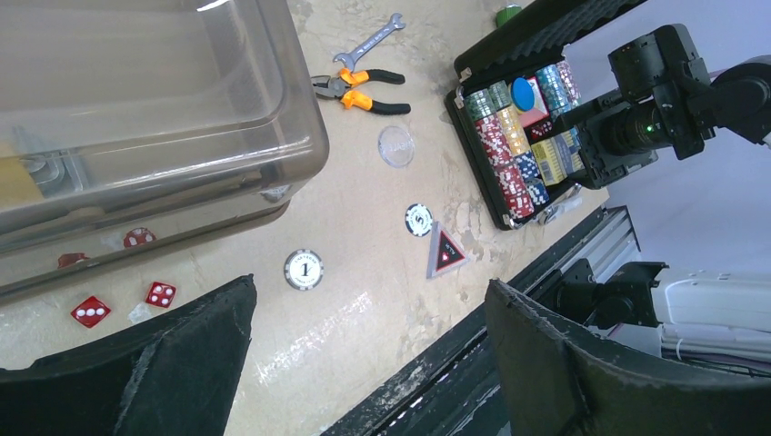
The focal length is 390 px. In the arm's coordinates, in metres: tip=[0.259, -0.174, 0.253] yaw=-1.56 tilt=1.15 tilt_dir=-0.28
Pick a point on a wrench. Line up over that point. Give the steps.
Wrench: at (349, 58)
Spot straight below the gripper: (232, 297)
Gap right in the picture ~ 0.101 m
Gap up in the picture ~ 0.273 m
Picture right, in the arm's axes = (cos(yaw), sin(yaw)) = (cos(-1.56), sin(-1.56)) = (0.011, -1.000)
Picture up, in the arm's axes = (-sin(yaw), cos(yaw)) = (1.000, 0.011)
Move = gap right * picture right + gap up * picture up = 0.101 * (0.011, -1.000) + 0.273 * (1.000, 0.011) = (0.274, -0.098) m
Target = tip + move = (0.259, -0.174) + (0.274, -0.098) = (0.533, -0.272) m
Length of the move = sqrt(0.274**2 + (-0.098)**2) = 0.291 m
Lined up already (within 0.02 m)? 0.291 >= 0.02, so no
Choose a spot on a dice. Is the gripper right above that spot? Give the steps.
Dice: at (92, 309)
Spot straight below the gripper: (232, 297)
Gap right in the picture ~ -0.098 m
Gap up in the picture ~ -0.011 m
Picture right, in the arm's axes = (cos(yaw), sin(yaw)) = (cos(-1.56), sin(-1.56)) = (0.011, -1.000)
Picture up, in the arm's axes = (-sin(yaw), cos(yaw)) = (1.000, 0.011)
Move = gap right * picture right + gap up * picture up = -0.098 * (0.011, -1.000) + (-0.011) * (1.000, 0.011) = (-0.012, 0.098) m
Target = tip + move = (0.259, -0.174) + (-0.012, 0.098) = (0.247, -0.076) m
Length of the move = sqrt((-0.012)**2 + 0.098**2) = 0.099 m
Lined up (within 0.02 m)? 0.099 >= 0.02, so no
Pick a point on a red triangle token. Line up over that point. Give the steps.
Red triangle token: at (448, 258)
Spot straight below the gripper: (232, 297)
Gap right in the picture ~ 0.254 m
Gap up in the picture ~ 0.054 m
Picture right, in the arm's axes = (cos(yaw), sin(yaw)) = (cos(-1.56), sin(-1.56)) = (0.011, -1.000)
Picture up, in the arm's axes = (-sin(yaw), cos(yaw)) = (1.000, 0.011)
Move = gap right * picture right + gap up * picture up = 0.254 * (0.011, -1.000) + 0.054 * (1.000, 0.011) = (0.057, -0.253) m
Target = tip + move = (0.259, -0.174) + (0.057, -0.253) = (0.316, -0.427) m
Length of the move = sqrt(0.057**2 + (-0.253)**2) = 0.259 m
Lined up already (within 0.02 m)? 0.259 >= 0.02, so no
